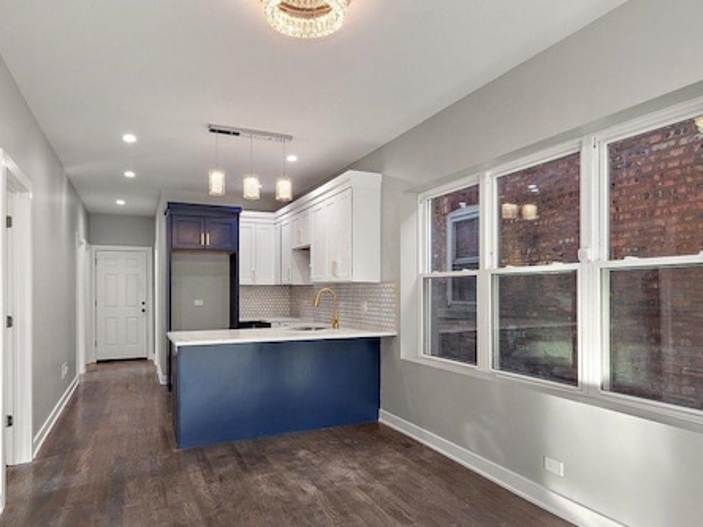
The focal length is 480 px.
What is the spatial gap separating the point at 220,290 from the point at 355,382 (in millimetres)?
3652

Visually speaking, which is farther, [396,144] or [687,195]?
[396,144]

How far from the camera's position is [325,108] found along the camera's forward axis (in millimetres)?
3708

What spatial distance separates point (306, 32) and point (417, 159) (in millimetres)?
1956

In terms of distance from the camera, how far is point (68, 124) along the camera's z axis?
13.2ft

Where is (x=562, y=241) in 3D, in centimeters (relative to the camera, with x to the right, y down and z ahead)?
(128, -13, 292)

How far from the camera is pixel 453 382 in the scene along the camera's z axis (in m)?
3.60

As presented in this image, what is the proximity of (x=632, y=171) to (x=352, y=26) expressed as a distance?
167 centimetres

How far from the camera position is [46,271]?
4.30m

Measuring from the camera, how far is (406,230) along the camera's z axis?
431cm

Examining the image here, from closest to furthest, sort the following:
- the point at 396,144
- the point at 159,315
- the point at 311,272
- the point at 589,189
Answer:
the point at 589,189, the point at 396,144, the point at 311,272, the point at 159,315

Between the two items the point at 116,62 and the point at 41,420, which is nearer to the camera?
the point at 116,62

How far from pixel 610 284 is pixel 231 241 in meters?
4.93

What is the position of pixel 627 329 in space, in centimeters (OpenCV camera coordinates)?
(148, 36, 256)

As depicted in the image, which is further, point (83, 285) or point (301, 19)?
point (83, 285)

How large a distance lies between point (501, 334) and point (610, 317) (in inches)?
34.0

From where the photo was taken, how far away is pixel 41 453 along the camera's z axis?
3643 millimetres

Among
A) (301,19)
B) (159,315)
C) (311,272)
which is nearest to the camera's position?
(301,19)

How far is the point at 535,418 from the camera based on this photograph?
2.85m

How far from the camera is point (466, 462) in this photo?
11.1ft

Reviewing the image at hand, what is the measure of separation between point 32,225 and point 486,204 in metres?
3.46

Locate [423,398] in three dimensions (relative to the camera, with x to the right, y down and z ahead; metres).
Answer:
(0.60, 1.13, 3.96)

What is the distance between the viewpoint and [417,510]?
8.91 feet
